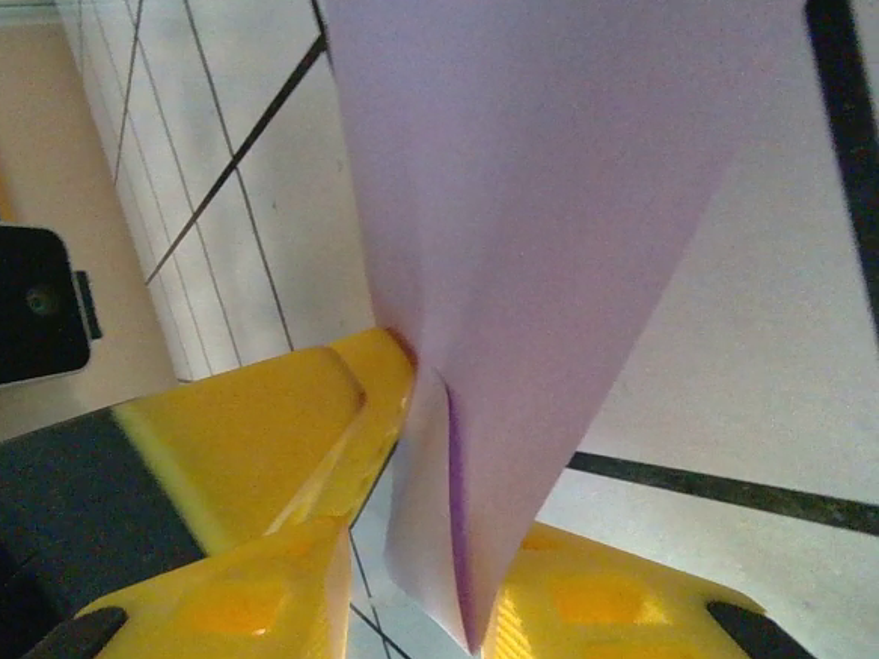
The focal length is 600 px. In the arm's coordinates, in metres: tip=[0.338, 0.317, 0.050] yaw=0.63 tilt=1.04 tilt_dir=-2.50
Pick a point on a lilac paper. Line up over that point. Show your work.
Lilac paper: pixel (549, 107)
Spot straight below the gripper: (544, 480)
Offset right in the picture ≈ -0.008 m
Offset up in the picture ≈ 0.062 m
Picture right, in the arm's axes = (cos(yaw), sin(yaw)) = (cos(0.63), sin(0.63)) = (0.808, 0.589)
Picture up, in the arm's axes = (-sin(yaw), cos(yaw)) = (-0.589, 0.808)
Move = offset right * picture right + offset up * picture up = -0.008 * (0.808, 0.589) + 0.062 * (-0.589, 0.808) = (-0.043, 0.045) m
Target = tip + move = (0.338, 0.317) + (-0.043, 0.045) = (0.295, 0.362) m
Distance to move = sqrt((-0.043)^2 + 0.045^2) = 0.062 m
Lined up before the move (within 0.02 m)? 0.062 >= 0.02, so no
